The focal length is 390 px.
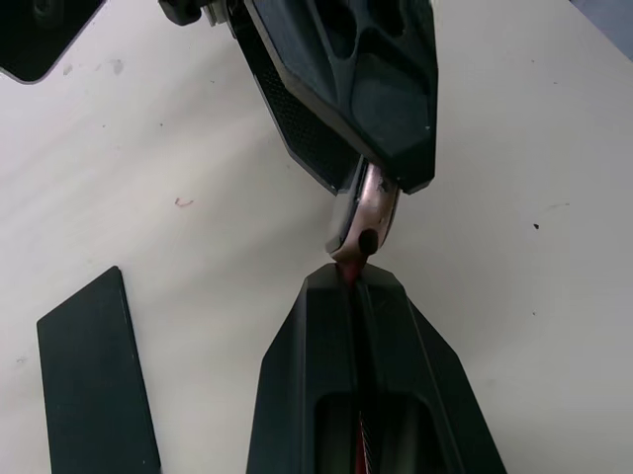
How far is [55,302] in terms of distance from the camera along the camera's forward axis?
21.9 centimetres

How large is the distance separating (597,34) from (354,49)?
0.418 ft

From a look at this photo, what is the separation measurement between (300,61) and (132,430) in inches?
6.39

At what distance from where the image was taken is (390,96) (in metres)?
0.066

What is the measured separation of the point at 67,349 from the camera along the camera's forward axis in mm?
196

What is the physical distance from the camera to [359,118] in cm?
6.6

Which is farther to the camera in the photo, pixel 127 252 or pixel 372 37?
pixel 127 252

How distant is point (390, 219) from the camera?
0.080m

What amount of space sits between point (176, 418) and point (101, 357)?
0.180ft

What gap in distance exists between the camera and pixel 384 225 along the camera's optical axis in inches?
3.14

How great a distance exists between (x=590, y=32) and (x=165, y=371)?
0.214m

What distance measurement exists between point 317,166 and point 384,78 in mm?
42

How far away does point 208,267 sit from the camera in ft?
0.574

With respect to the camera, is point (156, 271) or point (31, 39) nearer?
point (31, 39)

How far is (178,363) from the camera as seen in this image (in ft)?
0.542

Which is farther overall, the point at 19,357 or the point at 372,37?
the point at 19,357

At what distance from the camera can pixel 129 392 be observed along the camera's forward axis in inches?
6.61

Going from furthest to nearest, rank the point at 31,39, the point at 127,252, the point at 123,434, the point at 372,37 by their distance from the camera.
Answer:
the point at 127,252, the point at 123,434, the point at 31,39, the point at 372,37

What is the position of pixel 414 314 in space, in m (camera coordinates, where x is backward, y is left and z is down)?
(-0.076, -0.020, 0.015)

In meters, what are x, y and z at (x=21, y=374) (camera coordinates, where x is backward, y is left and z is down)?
(-0.211, 0.159, 0.075)

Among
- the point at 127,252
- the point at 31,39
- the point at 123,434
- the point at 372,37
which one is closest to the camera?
the point at 372,37

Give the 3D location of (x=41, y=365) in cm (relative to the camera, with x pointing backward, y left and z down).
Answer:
(-20.2, 14.2, 6.7)
